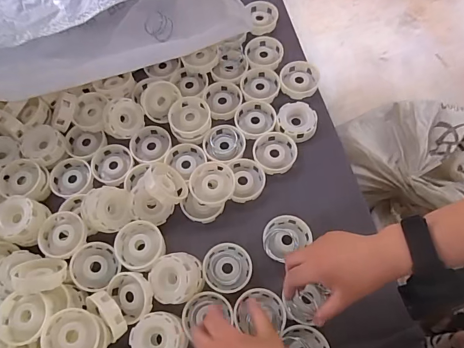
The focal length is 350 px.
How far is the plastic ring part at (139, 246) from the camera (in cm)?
48.4
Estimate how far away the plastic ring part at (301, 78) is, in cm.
59.6
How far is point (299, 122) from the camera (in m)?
0.55
